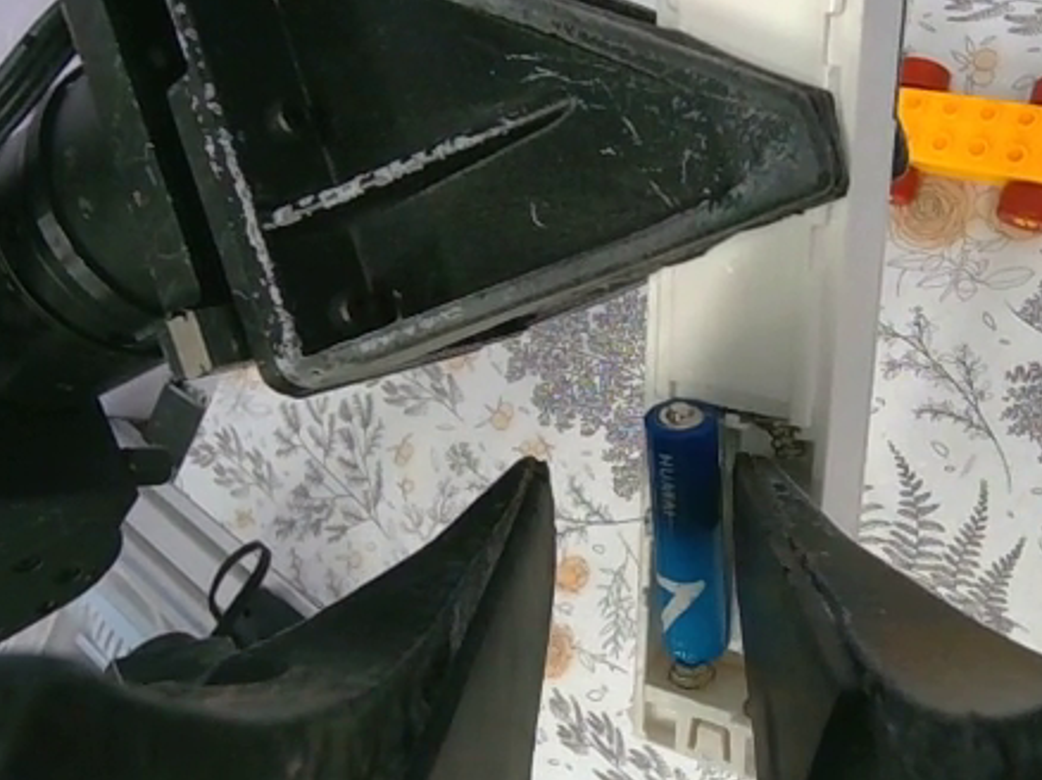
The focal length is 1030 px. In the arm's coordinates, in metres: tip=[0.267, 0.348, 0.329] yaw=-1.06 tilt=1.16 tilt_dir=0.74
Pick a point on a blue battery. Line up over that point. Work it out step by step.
Blue battery: pixel (686, 533)
Where the gripper would land: (641, 480)
Offset right in the picture ≈ 0.005 m
Offset up in the picture ≈ -0.007 m
Picture right, in the arm's axes = (cos(yaw), sin(yaw)) = (cos(-1.06), sin(-1.06)) = (0.489, -0.872)
Picture up, in the arm's axes = (-sin(yaw), cos(yaw)) = (0.872, 0.489)
Move = offset right * picture right + offset up * picture up = 0.005 * (0.489, -0.872) + (-0.007) * (0.872, 0.489) = (-0.004, -0.008) m
New position = tip + move = (0.267, 0.348) + (-0.004, -0.008) = (0.263, 0.340) m
Distance to move = sqrt((-0.004)^2 + (-0.008)^2) = 0.009 m
Lined up before the move (within 0.02 m)? 0.009 < 0.02, so yes
